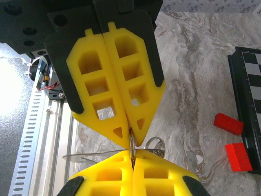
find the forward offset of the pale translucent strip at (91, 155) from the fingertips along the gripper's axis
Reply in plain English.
The remaining forward travel before the fingers are even with the pale translucent strip at (91, 155) is 206 millimeters.
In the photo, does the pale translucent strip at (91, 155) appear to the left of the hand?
yes
